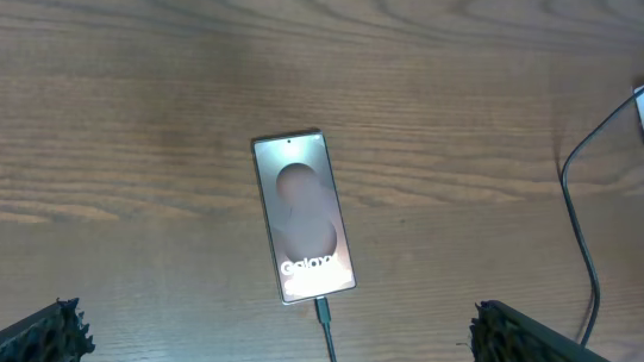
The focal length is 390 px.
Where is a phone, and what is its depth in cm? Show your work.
Pixel: (293, 166)
Edges: (284, 134), (320, 295)
Size in pixels = √((320 - 284)² + (295 - 134)²) = 165 px
True size ≈ 16.3 cm
Depth = focal length · true size / size in pixels = 390 · 16.3 / 165 = 38.5 cm
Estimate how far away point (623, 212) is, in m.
0.47
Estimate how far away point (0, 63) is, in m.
0.37
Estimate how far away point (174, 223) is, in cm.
36.9
